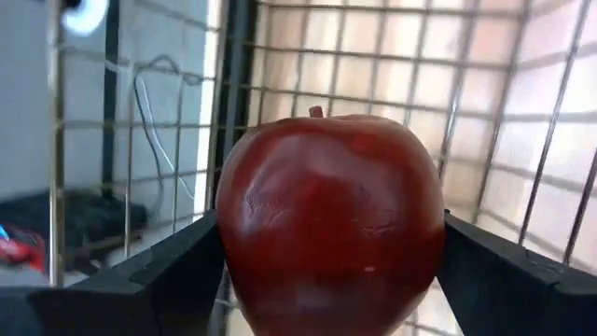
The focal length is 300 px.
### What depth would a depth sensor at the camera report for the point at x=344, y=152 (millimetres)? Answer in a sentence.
That's 77 mm.

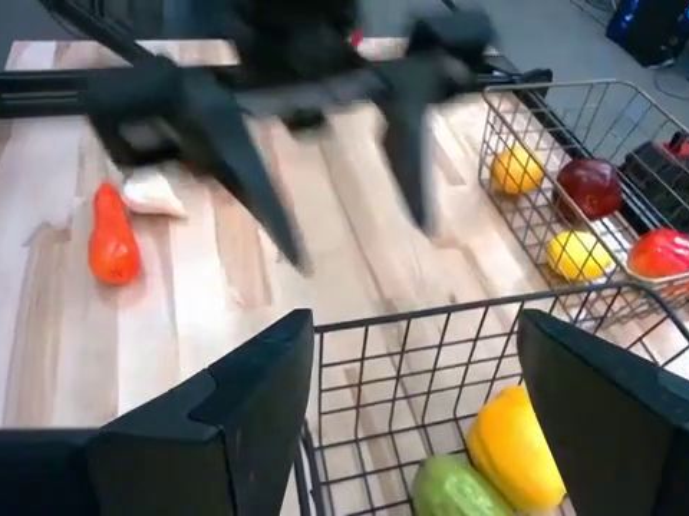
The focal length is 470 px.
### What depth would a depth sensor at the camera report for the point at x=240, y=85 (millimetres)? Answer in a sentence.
That's 211 mm.

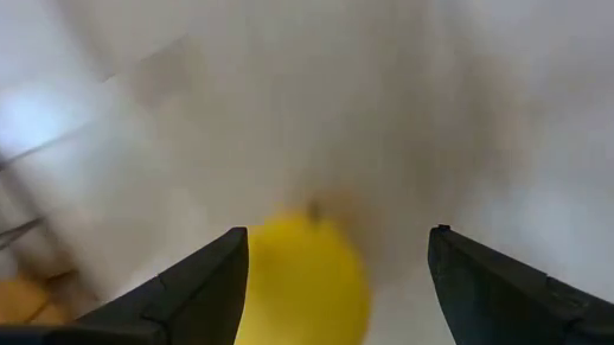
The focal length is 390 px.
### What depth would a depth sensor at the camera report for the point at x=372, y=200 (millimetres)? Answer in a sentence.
That's 138 mm.

